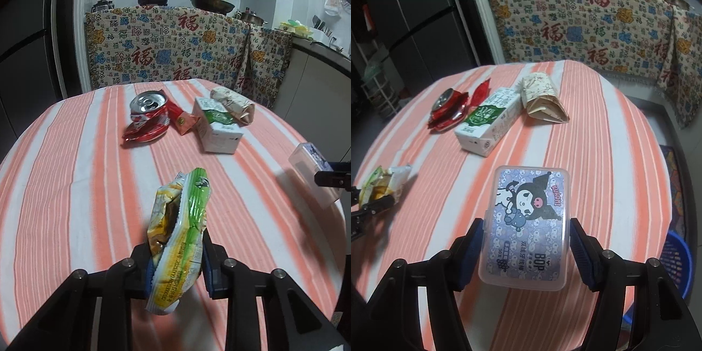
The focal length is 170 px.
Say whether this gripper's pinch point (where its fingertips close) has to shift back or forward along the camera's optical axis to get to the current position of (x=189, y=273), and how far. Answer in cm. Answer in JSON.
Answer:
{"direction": "back", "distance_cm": 5.5}

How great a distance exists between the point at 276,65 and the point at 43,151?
1111 mm

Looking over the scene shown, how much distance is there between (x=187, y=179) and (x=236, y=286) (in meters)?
0.070

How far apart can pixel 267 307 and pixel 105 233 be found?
15.0 cm

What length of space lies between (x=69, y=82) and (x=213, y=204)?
985 millimetres

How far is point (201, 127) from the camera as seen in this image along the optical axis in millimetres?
247

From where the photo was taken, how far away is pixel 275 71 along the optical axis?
697 millimetres

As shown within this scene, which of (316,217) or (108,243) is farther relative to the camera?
(316,217)

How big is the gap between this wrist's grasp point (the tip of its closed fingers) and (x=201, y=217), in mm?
43

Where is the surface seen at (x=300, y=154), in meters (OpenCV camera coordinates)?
(0.164, -0.031, 0.172)

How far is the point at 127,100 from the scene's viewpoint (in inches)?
13.50

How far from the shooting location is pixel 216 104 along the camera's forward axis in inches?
10.67

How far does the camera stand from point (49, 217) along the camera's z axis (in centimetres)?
15.1

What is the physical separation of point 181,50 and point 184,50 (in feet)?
0.066

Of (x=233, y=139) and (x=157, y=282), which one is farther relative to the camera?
(x=233, y=139)

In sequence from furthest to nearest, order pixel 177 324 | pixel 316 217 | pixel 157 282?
pixel 316 217
pixel 177 324
pixel 157 282

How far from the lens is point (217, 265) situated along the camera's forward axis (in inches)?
2.86

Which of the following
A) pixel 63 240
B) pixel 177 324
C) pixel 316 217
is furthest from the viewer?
pixel 316 217

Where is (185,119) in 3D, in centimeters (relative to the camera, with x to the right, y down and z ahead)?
(1.6, -8.8, 25.2)

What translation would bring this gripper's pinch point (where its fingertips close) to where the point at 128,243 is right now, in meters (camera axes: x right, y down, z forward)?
(-0.048, 0.021, 0.017)

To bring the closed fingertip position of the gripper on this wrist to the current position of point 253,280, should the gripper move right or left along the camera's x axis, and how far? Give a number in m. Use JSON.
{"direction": "right", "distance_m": 0.033}

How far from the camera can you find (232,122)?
0.756ft

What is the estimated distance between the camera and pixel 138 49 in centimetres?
71.2

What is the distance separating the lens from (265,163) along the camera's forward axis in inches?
9.19

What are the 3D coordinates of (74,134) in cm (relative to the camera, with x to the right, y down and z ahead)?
(-18.3, -7.6, 25.3)

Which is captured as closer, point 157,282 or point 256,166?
point 157,282

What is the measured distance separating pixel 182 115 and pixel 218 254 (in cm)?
22.4
